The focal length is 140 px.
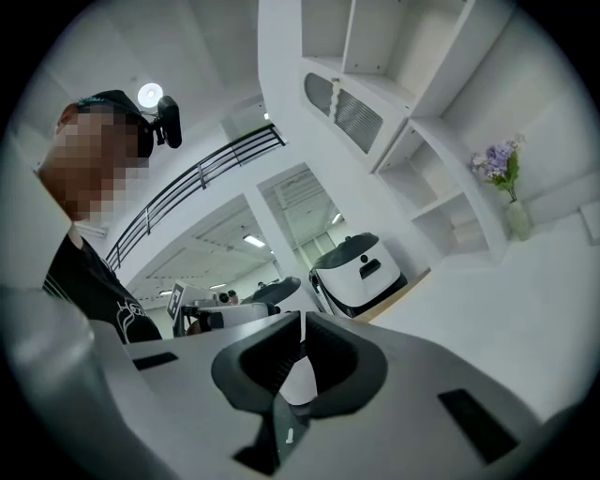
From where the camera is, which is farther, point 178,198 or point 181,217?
point 178,198

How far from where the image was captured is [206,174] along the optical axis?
2.248m

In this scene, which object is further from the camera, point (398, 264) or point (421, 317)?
point (398, 264)

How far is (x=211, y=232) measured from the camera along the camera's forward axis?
107.46 inches

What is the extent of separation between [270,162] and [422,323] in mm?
2372

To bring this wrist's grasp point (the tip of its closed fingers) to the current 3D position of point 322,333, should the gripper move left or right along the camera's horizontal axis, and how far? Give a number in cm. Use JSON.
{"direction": "right", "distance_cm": 2.1}

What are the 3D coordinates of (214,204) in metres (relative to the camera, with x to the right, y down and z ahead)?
(-1.314, -0.544, 1.909)

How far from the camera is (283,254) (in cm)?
174.6

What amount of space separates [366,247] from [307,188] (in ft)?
7.700

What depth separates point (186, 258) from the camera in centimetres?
287.1

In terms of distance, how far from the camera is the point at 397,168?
0.562 metres

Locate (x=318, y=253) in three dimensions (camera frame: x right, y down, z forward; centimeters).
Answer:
(54.3, 40.8, 444.9)

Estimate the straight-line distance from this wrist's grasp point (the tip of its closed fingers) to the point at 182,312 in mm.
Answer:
184

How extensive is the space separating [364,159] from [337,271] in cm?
69.2

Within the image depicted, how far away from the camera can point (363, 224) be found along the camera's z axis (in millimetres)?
1443

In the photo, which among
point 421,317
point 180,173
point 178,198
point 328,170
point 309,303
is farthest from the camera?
point 180,173

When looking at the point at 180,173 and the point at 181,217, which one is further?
the point at 180,173

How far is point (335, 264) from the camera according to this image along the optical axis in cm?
96.2

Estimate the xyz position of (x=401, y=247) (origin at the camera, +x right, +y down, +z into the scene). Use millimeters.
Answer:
(828, 59, 1022)

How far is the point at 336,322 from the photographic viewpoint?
0.086 meters

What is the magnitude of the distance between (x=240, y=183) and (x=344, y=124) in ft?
5.954

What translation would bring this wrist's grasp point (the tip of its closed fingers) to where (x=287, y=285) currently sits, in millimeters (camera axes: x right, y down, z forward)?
(-90, 262, 859)

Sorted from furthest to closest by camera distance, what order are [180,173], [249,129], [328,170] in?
[249,129] > [180,173] > [328,170]

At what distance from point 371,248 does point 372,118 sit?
789mm

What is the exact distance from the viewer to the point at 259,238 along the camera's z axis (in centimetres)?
363.1

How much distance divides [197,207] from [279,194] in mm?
1490

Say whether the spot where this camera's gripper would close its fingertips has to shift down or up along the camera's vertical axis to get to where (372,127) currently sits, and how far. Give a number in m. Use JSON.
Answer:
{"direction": "up", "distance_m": 0.494}
